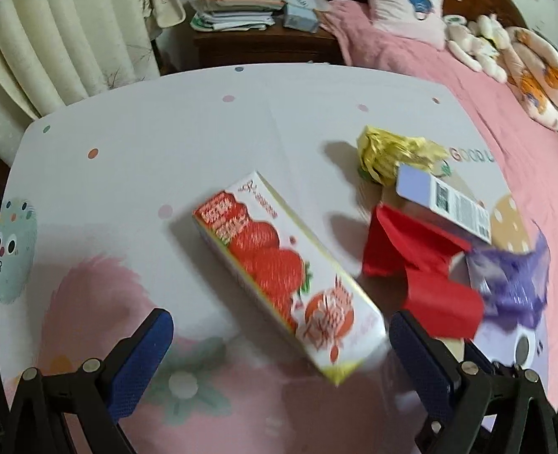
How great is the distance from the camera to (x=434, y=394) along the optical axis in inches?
2.44

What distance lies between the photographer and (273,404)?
0.489 feet

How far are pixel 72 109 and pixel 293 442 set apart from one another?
1.363 feet

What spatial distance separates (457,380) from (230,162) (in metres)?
0.212

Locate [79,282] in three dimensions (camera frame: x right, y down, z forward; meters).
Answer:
(-0.160, 0.043, 0.160)

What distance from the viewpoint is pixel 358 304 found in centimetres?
14.3

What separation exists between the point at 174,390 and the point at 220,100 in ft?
0.867

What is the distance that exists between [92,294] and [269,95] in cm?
25.3

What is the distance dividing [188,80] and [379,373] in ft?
1.125

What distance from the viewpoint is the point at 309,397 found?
15.3 cm

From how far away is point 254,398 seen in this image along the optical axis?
0.149 metres

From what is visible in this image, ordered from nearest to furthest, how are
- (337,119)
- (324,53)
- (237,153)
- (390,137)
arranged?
1. (390,137)
2. (237,153)
3. (337,119)
4. (324,53)

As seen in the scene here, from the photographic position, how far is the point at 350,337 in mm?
136

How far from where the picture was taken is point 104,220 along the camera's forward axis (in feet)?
0.595

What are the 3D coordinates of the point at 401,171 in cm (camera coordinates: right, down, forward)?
(9.8, -4.6, 18.9)

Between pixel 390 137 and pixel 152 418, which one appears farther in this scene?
pixel 390 137

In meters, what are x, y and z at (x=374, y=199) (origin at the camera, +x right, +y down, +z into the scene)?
(0.084, -0.025, 0.219)

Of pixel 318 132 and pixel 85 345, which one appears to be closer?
pixel 85 345

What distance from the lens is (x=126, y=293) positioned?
16.4cm

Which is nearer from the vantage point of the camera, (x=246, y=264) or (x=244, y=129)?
(x=246, y=264)

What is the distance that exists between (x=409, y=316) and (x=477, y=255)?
6.56 inches

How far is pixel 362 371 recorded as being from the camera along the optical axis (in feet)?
0.538

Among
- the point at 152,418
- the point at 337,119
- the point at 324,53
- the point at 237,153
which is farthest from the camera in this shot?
the point at 324,53
